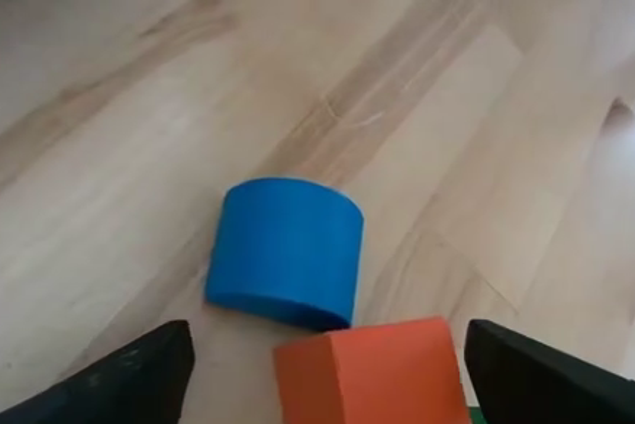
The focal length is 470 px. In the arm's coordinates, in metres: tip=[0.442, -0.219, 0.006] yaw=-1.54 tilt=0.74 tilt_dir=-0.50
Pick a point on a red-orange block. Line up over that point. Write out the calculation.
Red-orange block: pixel (368, 378)
Spot straight below the gripper: (321, 347)
Gap right in the image ≈ 0.000 m
Gap up in the image ≈ -0.007 m
Image right, in the arm's axes = (cos(yaw), sin(yaw)) = (cos(-1.54), sin(-1.54)) = (0.031, -1.000)
Image up, in the arm's axes = (-sin(yaw), cos(yaw)) = (1.000, 0.031)
Move = gap right × image right + gap up × image up = 0.000 × (0.031, -1.000) + (-0.007) × (1.000, 0.031) = (-0.007, 0.000) m
New position = tip + move = (0.442, -0.219) + (-0.007, 0.000) = (0.435, -0.219) m
Distance to move = √((-0.007)² + 0.000²) = 0.007 m
Lined up before moving (within 0.02 m)? 0.007 < 0.02, so yes
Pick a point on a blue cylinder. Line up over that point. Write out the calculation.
Blue cylinder: pixel (281, 278)
Spot straight below the gripper: (321, 347)
Gap right in the image ≈ -0.015 m
Gap up in the image ≈ 0.012 m
Image right, in the arm's axes = (cos(yaw), sin(yaw)) = (cos(-1.54), sin(-1.54)) = (0.031, -1.000)
Image up, in the arm's axes = (-sin(yaw), cos(yaw)) = (1.000, 0.031)
Move = gap right × image right + gap up × image up = -0.015 × (0.031, -1.000) + 0.012 × (1.000, 0.031) = (0.012, 0.015) m
New position = tip + move = (0.442, -0.219) + (0.012, 0.015) = (0.454, -0.204) m
Distance to move = √(0.012² + 0.015²) = 0.019 m
Lined up before moving (within 0.02 m)? 0.019 < 0.02, so yes
